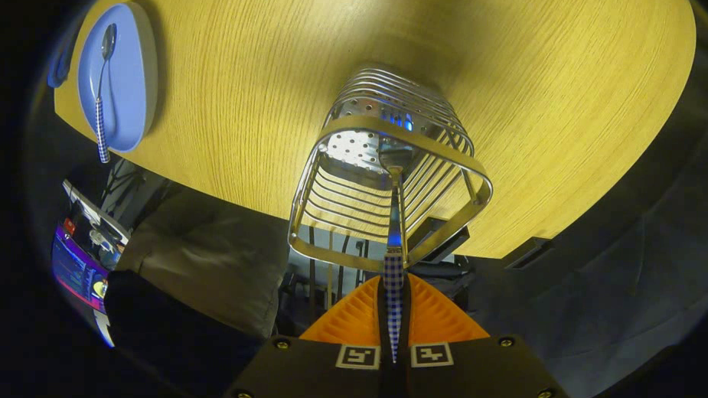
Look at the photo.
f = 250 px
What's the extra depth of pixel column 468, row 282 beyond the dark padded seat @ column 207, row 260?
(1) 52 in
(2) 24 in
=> 2
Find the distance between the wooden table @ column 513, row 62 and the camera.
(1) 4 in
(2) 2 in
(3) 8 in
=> 1
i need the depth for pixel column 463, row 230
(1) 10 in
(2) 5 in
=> 1
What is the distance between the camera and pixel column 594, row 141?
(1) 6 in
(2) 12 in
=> 1
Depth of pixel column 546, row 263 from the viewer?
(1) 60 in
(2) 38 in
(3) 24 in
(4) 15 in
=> 3
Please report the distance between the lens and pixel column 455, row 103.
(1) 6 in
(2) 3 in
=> 1
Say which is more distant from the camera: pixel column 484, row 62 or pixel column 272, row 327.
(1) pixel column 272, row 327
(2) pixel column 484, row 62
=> 1
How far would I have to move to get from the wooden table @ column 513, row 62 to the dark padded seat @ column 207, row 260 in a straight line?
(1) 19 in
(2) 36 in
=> 1
